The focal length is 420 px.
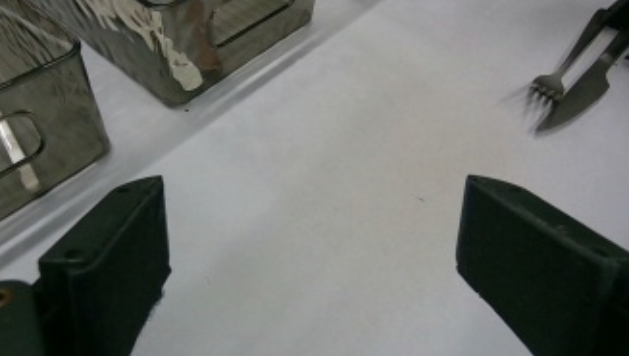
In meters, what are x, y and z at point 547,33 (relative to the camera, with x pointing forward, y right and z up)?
(0.384, 0.205, 0.128)

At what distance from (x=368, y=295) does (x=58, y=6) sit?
28.6 centimetres

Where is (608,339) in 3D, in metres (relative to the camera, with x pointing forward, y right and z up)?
(0.069, 0.046, -0.025)

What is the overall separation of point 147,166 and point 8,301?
19.2 centimetres

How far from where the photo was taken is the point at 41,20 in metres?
0.194

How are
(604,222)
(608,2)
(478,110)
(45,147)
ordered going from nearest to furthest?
(45,147)
(604,222)
(478,110)
(608,2)

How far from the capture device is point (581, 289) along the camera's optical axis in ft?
0.231

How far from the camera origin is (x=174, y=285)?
0.204 metres

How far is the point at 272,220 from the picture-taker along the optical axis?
0.234m

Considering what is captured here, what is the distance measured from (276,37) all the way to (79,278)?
0.278 metres

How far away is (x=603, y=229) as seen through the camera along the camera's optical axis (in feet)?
0.874

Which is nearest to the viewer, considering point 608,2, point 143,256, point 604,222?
point 143,256

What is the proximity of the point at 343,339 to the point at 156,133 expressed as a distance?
163mm

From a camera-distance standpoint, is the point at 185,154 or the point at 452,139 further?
the point at 452,139

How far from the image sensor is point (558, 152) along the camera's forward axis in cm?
30.0

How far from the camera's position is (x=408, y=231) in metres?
0.244

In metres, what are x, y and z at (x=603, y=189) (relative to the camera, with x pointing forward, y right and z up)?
(0.286, 0.187, -0.007)

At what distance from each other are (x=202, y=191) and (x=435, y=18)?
10.34 inches

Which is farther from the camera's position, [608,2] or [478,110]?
[608,2]

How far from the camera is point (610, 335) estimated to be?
0.226 feet

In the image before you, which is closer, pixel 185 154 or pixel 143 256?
pixel 143 256

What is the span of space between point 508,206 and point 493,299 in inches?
0.83

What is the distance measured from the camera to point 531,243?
0.080 meters
